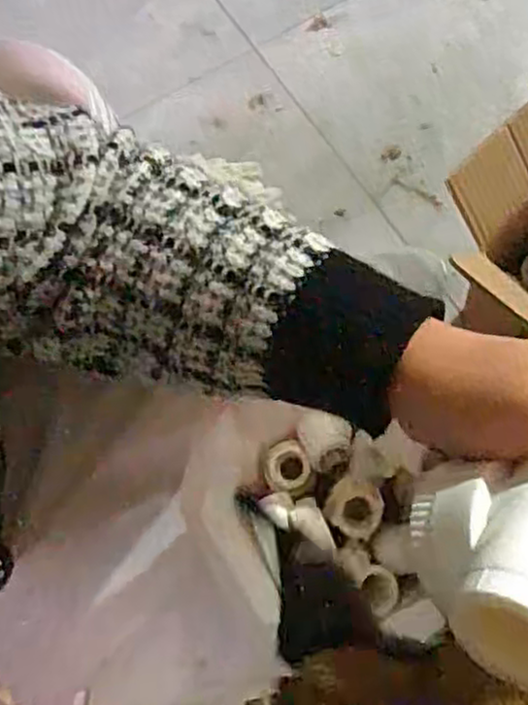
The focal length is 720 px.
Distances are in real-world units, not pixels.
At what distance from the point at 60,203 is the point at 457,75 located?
869 millimetres

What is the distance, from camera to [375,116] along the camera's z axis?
103.7cm

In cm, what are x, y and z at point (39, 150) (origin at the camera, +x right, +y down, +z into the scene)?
(-9.6, -8.9, 30.7)

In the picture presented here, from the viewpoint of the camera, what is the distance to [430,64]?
3.312 feet

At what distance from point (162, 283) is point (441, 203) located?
676 mm

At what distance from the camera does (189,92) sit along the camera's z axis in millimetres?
1005

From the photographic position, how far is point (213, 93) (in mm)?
999

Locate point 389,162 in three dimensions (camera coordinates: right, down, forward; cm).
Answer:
(17.1, -26.0, 93.6)

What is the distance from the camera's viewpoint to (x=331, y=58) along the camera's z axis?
1.02 meters

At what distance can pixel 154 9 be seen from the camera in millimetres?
1044

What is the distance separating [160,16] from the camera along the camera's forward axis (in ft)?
3.42

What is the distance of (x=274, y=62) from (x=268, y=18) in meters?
0.07

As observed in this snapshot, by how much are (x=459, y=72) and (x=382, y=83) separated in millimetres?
116

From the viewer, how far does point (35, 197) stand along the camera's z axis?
0.982 ft

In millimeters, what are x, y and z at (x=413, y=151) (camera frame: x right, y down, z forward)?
(207, -278, 947)

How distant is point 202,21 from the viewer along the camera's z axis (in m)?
1.02
